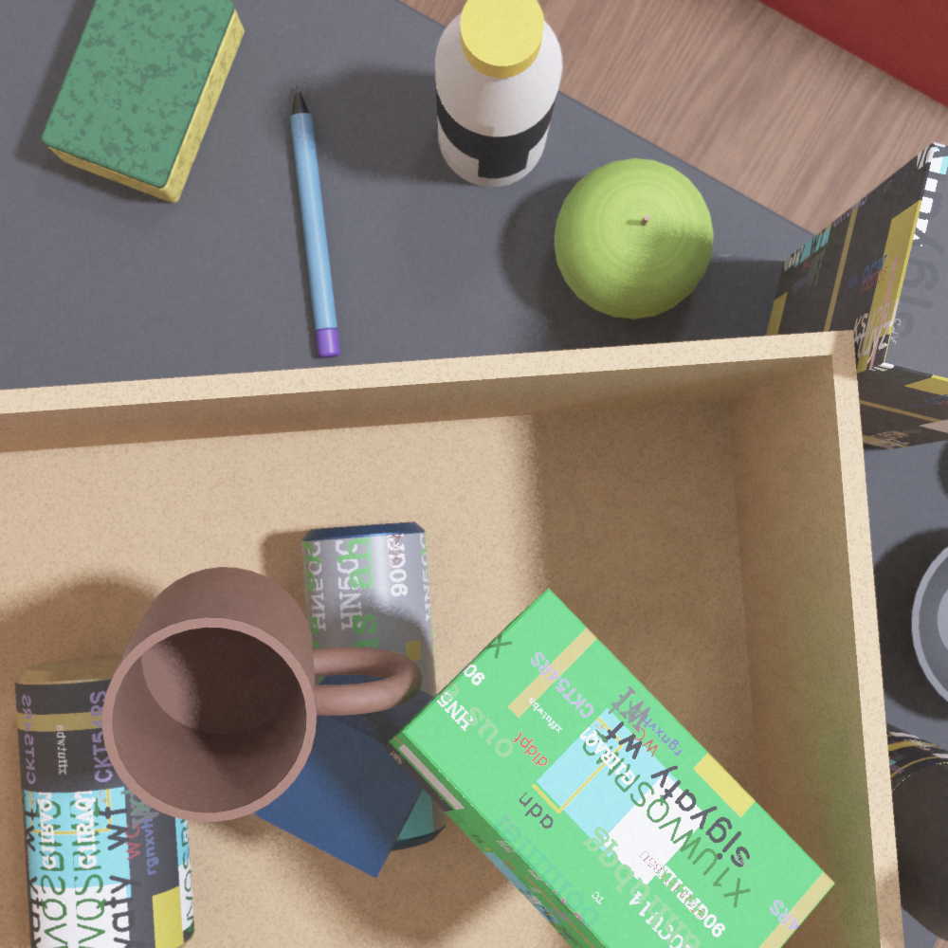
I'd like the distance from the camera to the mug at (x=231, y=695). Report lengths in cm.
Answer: 49.2 cm.
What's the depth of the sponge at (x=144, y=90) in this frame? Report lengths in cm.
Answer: 57.4 cm.
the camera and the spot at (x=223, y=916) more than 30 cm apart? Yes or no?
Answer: Yes.
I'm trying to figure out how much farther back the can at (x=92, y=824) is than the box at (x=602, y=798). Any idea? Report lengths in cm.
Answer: 10.9 cm.
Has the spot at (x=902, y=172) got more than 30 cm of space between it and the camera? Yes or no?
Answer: Yes.
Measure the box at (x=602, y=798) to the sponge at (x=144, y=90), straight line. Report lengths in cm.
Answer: 35.9 cm.
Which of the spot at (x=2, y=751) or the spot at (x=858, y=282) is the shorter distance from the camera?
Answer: The spot at (x=858, y=282).
